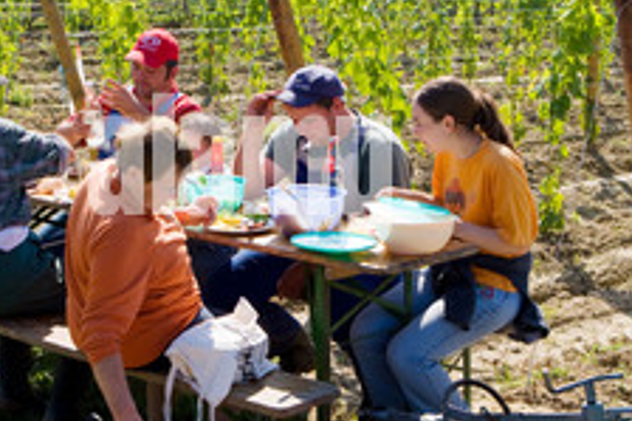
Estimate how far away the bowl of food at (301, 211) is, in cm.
377.5
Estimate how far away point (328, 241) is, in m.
3.633
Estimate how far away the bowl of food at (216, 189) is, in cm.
417.2
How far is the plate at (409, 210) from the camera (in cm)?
380.2
